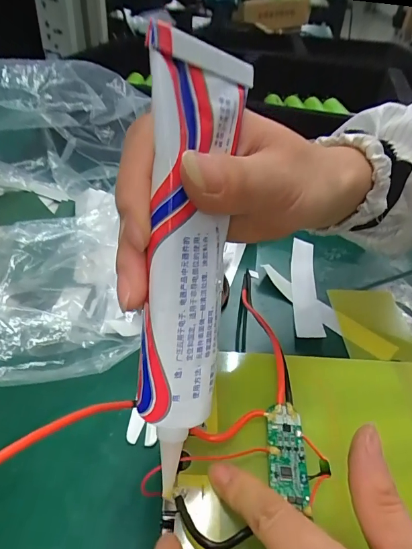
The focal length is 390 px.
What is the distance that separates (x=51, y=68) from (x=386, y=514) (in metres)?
0.36

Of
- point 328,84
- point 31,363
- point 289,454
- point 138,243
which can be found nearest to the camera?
point 138,243

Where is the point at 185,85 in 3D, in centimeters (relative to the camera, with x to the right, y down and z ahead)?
(-0.6, -5.7, 11.8)

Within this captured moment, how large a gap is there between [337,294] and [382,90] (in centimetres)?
58.1

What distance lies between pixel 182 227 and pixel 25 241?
0.21 m

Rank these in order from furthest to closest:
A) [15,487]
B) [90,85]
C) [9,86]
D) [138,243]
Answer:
1. [90,85]
2. [9,86]
3. [15,487]
4. [138,243]

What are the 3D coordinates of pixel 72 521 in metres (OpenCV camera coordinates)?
(-0.077, 0.143, 0.225)

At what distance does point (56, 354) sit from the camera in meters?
0.27

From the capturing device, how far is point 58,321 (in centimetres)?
28.0

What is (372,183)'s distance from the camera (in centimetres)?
21.8

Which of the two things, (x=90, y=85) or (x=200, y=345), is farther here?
(x=90, y=85)

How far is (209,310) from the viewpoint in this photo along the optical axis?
0.463 ft

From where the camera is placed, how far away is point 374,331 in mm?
356

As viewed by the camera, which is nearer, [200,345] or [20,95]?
[200,345]

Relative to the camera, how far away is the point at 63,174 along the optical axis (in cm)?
45.3

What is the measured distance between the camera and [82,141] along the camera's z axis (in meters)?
0.42

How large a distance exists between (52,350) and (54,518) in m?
0.10

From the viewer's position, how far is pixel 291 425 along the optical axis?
199 mm

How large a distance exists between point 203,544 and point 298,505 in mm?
45

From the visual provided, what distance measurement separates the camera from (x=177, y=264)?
130 millimetres

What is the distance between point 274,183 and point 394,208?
15.0cm

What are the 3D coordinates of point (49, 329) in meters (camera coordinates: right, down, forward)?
(-0.110, 0.038, 0.273)
